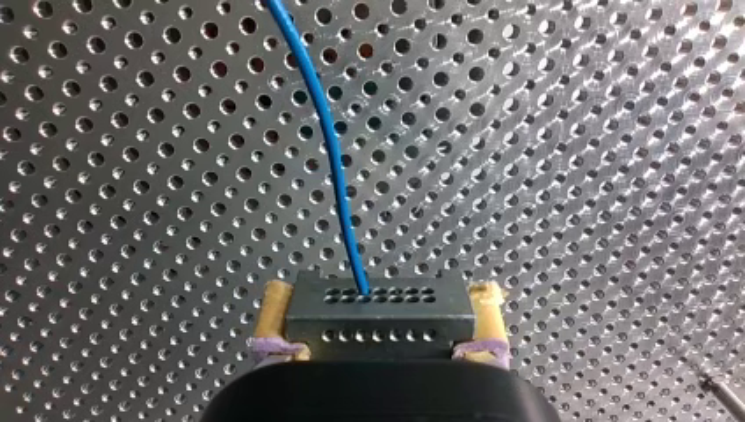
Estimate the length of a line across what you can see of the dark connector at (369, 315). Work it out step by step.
Real size ≈ 3.5 cm
Edge pixels: (285, 315), (473, 315)
Size in the image = 473 − 285 = 188 px
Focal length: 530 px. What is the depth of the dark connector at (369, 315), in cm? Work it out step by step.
Depth = focal length × real size ÷ size in the image = 530 × 3.5 ÷ 188 = 9.9 cm
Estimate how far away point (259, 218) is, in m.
0.323
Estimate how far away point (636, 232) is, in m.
0.337
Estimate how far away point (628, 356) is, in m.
0.377
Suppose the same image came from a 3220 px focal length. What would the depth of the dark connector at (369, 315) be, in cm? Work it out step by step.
Depth = focal length × real size ÷ size in the image = 3220 × 3.5 ÷ 188 = 59.9 cm
